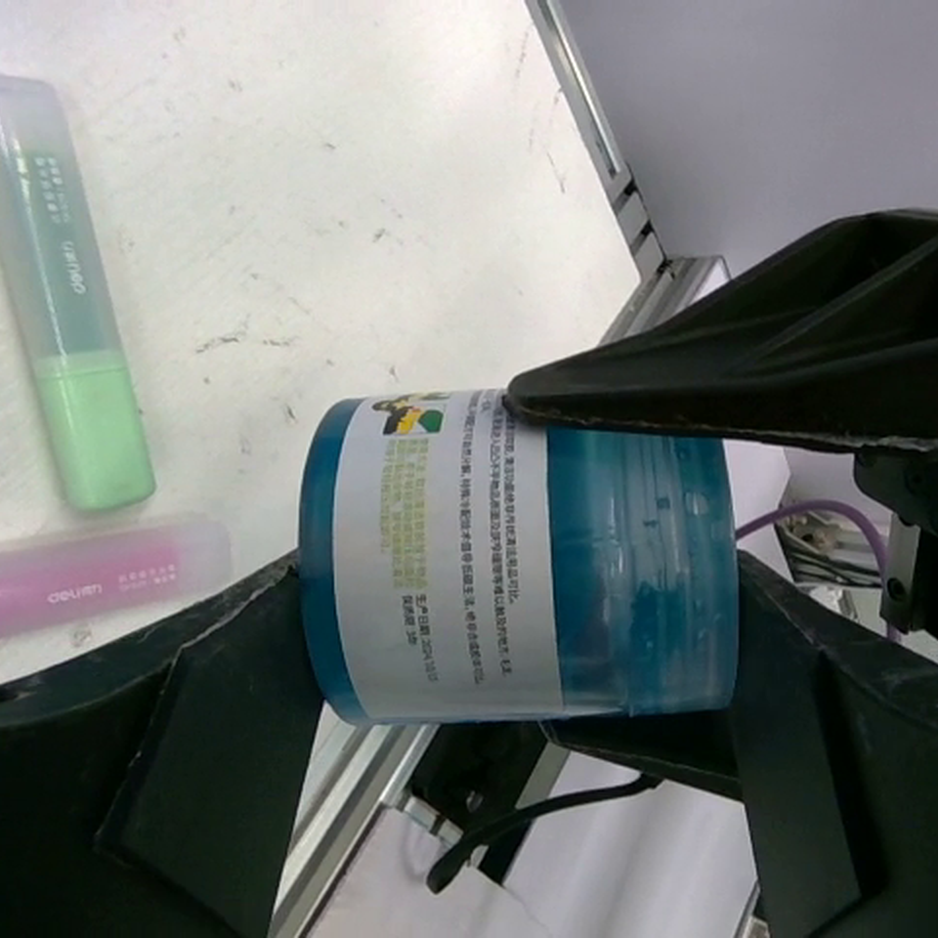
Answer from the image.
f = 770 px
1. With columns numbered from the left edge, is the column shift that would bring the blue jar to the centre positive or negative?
negative
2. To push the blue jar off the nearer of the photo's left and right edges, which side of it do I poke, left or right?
left
